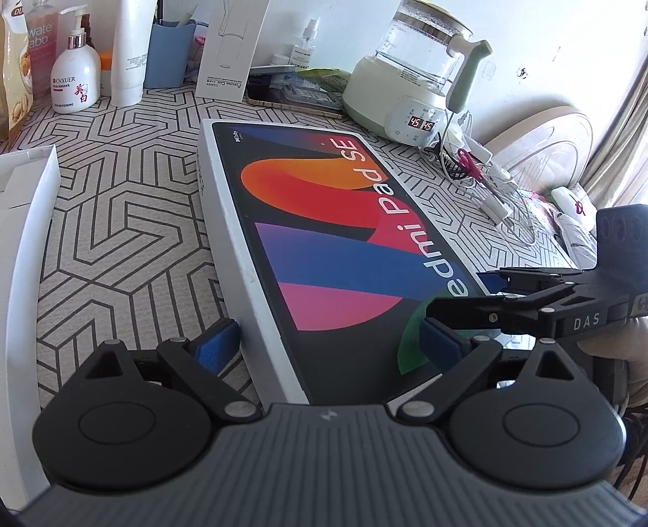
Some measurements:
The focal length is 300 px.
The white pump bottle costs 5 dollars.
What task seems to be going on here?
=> Handling a tablet box with grippers
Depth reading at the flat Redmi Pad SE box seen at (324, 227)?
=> 19.0 centimetres
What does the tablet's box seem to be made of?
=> Printed cardboard
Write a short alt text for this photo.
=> Black grippers reach toward a boxed tablet on a table with a geometric pattern.
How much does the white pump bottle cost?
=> The white pump bottle costs 5 dollars.
